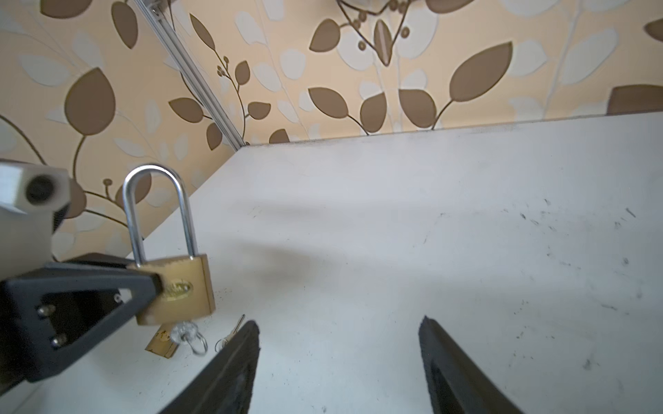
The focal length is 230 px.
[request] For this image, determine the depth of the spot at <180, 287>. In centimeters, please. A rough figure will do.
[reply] Approximately 18 centimeters.
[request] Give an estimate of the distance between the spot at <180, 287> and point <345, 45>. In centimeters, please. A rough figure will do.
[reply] Roughly 50 centimeters in a straight line.
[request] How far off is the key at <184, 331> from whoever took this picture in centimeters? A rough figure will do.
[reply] Roughly 19 centimeters from the viewpoint.
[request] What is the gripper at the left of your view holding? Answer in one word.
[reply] Padlock
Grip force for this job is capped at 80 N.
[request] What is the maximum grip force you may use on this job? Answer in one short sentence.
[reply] The maximum grip force I may use is 80 N.
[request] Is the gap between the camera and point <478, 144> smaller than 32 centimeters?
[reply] no
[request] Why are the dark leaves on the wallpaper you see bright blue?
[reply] The dark leaves on the wallpaper are brown, not bright blue.
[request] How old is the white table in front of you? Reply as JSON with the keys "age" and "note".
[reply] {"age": null, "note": "I can't tell the table's age from the photo."}
